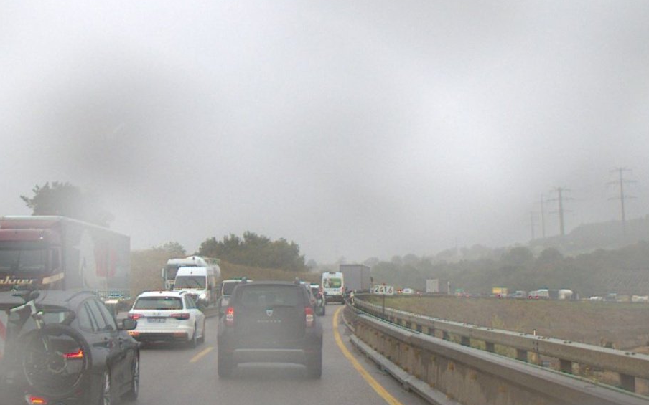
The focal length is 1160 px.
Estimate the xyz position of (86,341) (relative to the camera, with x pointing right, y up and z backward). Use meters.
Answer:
(-2.27, -1.26, -10.90)

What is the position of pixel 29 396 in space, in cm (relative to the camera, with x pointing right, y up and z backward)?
(-279, -174, -1072)

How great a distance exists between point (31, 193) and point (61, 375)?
167cm

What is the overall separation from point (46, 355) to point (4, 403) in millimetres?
582

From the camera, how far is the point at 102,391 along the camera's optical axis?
10880 mm

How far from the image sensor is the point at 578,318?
9.31m

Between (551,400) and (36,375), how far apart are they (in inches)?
188

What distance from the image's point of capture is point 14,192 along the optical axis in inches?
428

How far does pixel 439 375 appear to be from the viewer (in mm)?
15190

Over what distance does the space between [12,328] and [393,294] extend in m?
20.9

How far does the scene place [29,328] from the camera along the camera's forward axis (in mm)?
10833

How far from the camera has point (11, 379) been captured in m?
10.7

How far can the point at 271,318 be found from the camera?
18988mm

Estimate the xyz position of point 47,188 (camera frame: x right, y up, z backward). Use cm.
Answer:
(-265, 13, -1096)

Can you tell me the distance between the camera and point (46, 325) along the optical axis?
10891 millimetres

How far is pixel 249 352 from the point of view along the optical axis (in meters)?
18.8
